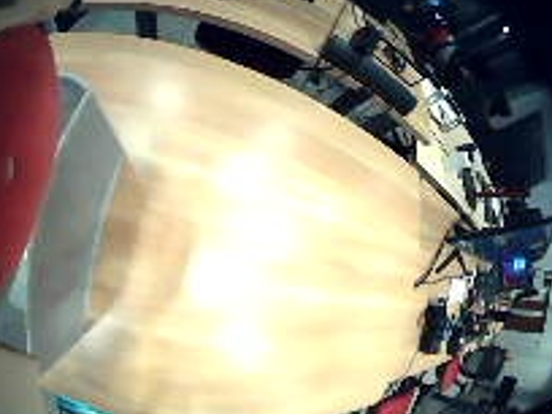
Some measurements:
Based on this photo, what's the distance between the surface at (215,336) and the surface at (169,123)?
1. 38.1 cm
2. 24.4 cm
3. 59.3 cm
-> 1. 38.1 cm
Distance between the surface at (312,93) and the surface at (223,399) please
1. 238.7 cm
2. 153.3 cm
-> 2. 153.3 cm
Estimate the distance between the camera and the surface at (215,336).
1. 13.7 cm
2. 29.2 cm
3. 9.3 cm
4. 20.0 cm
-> 2. 29.2 cm
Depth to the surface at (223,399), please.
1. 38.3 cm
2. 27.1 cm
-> 2. 27.1 cm
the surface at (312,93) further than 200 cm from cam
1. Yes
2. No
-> 2. No
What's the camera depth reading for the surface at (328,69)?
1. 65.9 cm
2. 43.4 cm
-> 2. 43.4 cm
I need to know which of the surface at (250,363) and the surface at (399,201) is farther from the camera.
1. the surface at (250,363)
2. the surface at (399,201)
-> 2. the surface at (399,201)
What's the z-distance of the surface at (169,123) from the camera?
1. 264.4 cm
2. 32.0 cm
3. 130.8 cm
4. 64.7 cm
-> 2. 32.0 cm
